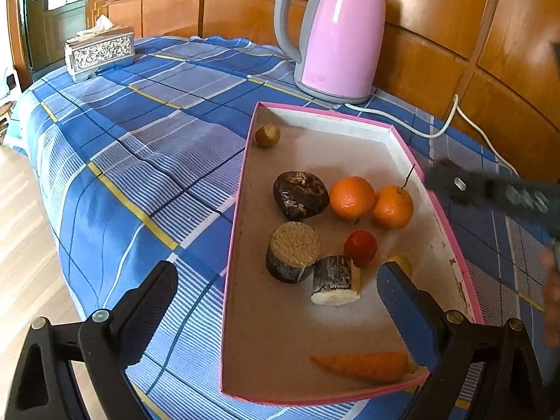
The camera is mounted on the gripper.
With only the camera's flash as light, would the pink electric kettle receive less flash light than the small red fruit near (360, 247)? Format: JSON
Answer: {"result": "yes"}
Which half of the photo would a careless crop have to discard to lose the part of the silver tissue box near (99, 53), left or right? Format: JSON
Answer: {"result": "left"}
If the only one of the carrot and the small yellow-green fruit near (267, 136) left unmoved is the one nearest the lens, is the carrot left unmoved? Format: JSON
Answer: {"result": "yes"}
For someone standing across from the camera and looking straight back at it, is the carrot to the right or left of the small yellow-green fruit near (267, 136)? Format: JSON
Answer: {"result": "left"}
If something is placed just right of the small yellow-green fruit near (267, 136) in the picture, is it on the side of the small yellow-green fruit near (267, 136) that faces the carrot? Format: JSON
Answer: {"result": "yes"}
